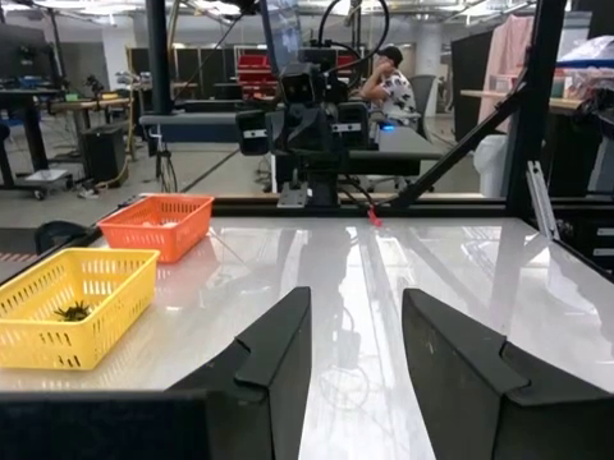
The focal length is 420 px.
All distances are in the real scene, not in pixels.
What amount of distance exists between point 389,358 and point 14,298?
1.168 feet

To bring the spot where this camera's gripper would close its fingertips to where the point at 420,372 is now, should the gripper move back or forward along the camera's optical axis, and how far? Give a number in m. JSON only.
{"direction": "back", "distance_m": 0.019}

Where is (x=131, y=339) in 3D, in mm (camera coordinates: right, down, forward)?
(-171, 107, 406)

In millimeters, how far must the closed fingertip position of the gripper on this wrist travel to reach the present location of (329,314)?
337

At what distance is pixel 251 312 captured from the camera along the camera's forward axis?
44.7 cm

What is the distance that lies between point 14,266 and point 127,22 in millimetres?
3242

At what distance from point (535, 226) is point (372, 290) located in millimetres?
384

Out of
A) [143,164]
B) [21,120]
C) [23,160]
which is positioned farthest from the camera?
[143,164]

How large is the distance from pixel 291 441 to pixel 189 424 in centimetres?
4.5

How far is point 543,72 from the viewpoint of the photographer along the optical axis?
0.656m

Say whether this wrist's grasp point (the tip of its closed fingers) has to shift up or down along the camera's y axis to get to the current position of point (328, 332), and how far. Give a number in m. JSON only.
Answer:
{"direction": "down", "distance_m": 0.081}

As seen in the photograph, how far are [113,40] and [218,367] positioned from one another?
18.034 ft

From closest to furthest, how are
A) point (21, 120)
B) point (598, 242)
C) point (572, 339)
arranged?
point (572, 339) < point (598, 242) < point (21, 120)

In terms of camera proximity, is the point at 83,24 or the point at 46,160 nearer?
the point at 46,160

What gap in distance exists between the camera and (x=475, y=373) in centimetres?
6.5

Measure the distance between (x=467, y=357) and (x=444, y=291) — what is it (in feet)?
1.433

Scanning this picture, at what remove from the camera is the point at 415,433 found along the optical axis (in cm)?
29.1

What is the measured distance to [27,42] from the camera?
3.748 m

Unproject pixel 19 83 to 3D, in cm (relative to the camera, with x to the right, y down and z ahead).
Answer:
(-260.3, -132.8, 382.6)

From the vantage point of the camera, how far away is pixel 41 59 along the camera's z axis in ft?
12.629

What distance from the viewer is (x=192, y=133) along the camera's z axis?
109.1cm

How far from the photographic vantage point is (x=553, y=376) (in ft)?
0.200

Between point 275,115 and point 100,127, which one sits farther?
point 100,127

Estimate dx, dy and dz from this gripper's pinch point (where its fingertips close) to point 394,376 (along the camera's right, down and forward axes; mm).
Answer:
(61, 104, 239)

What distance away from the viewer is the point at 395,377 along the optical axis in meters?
0.346

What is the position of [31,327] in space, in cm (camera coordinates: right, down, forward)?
(-22.0, 7.8, 33.5)

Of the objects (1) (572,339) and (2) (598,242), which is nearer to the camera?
(1) (572,339)
